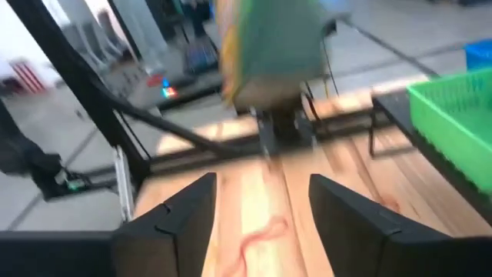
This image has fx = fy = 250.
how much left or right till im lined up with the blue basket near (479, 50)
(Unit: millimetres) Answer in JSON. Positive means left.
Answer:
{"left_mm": -317}
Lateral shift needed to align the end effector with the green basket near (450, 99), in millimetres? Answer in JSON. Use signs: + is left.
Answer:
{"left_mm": -257}
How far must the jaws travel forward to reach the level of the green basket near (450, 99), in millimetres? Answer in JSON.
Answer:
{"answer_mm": 223}
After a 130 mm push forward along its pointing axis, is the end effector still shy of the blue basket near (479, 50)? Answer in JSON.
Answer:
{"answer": true}
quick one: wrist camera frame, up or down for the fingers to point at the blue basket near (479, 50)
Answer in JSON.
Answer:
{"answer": "up"}
